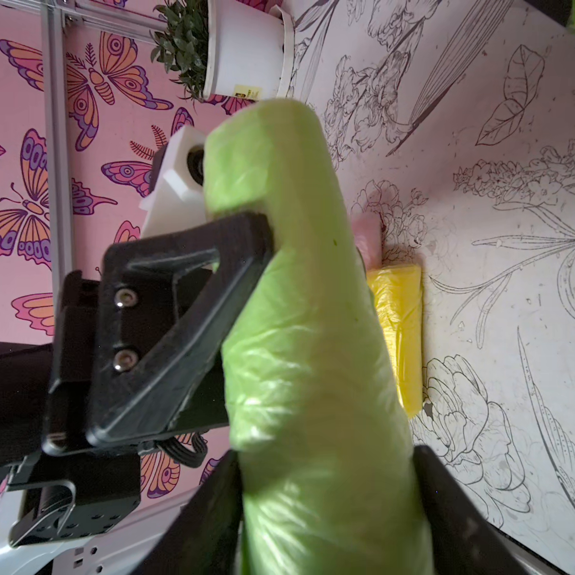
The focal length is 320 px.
### Is the lime green roll @ (321,438) positioned less than 0.9 cm from the arm's fingertips? Answer yes or no.
No

### How far is the yellow roll @ (394,282) beyond where the jaws currently end, along the gripper axis (centimeters)?
About 21.6 cm

### How far does the yellow roll @ (394,282) sit to either side of the jaws (centimeters)?
6.3 cm to the right

